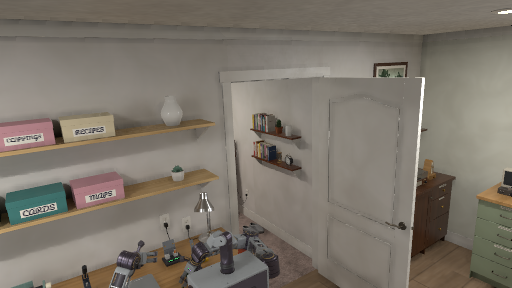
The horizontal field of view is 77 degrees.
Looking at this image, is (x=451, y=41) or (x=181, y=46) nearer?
(x=181, y=46)

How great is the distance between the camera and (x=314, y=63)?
290.0 centimetres

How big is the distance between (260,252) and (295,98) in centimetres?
207.6

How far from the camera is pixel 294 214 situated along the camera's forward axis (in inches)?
151.10

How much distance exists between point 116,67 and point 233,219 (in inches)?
57.18

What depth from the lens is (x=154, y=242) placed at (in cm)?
232.0

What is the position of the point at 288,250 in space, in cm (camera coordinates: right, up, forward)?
(38.9, -127.5, 387.0)

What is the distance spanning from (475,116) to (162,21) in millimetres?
3323

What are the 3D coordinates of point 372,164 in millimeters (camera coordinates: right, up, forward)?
(946, -167, 2625)

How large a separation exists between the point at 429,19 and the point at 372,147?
3.372 feet

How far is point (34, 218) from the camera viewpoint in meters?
1.689

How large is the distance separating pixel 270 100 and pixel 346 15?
1.911 metres

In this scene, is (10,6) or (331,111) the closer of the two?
(10,6)

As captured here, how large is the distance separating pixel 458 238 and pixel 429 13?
114.80 inches

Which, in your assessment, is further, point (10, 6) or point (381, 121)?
point (381, 121)

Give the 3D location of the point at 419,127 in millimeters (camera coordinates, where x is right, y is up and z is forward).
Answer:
(1144, 116, 2262)

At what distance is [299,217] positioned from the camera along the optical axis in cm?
376.8

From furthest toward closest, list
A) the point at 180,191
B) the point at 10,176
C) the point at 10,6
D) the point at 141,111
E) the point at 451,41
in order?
the point at 451,41, the point at 180,191, the point at 141,111, the point at 10,176, the point at 10,6

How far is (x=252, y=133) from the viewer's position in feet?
14.138

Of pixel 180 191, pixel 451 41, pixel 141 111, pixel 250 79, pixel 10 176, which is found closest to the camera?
pixel 10 176

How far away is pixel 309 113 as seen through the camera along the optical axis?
10.976ft

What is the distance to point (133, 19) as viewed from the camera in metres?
1.832

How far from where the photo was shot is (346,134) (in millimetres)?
2797
